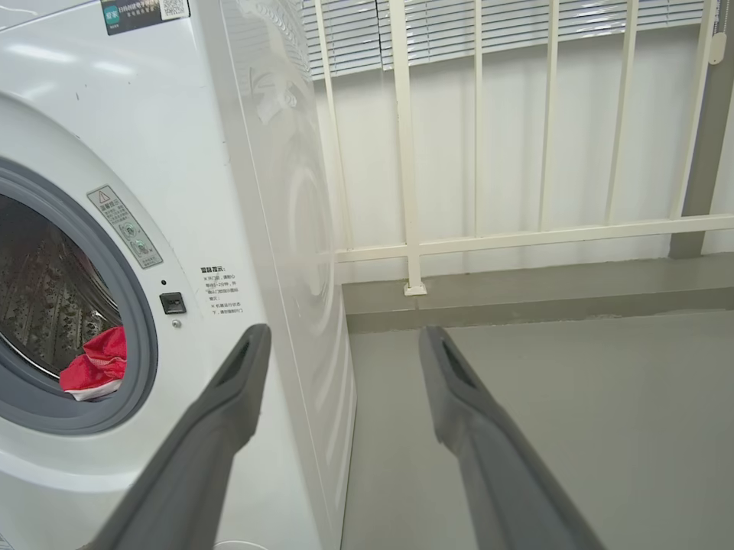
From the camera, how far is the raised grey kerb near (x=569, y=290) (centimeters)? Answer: 121.9 centimeters
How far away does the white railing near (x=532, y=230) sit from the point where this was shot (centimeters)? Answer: 121.5 centimeters
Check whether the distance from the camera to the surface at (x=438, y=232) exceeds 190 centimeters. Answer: nope
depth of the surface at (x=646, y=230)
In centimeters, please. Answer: 114.7 centimeters
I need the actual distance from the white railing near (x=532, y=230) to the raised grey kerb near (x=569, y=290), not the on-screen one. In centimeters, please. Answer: 22.3 centimeters
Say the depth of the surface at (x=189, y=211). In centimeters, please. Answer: 29.3 centimeters
